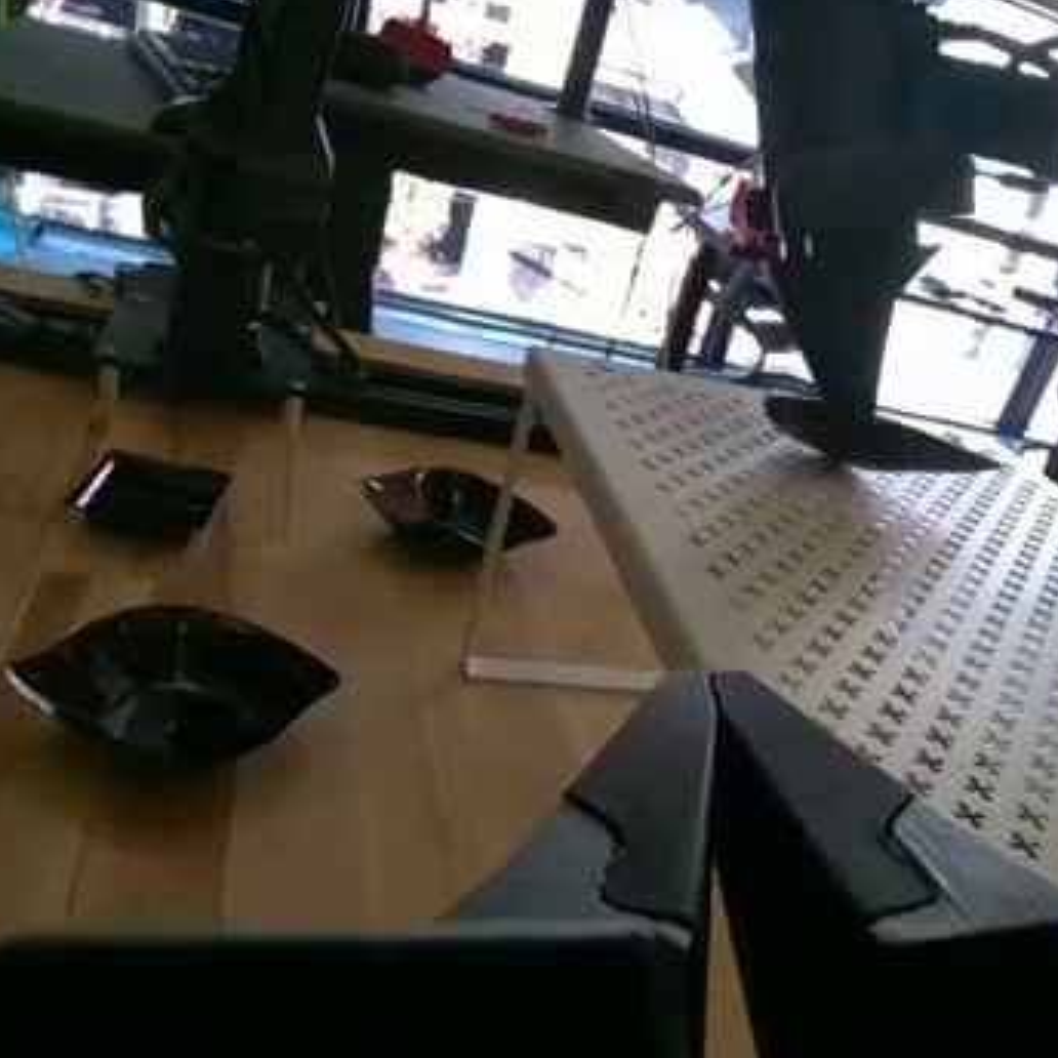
how wide would u say the small black square plate near 146,499 is
Report lengths in millimeters.

63

If you measured from the camera, would the glossy black rounded-square mini plate near 170,678 or the small black square plate near 146,499 be closer?

glossy black rounded-square mini plate

If you measured straight from the small black square plate near 146,499 to the glossy black rounded-square mini plate near 170,678 with a ruler, what would you get, in millimeters?

153

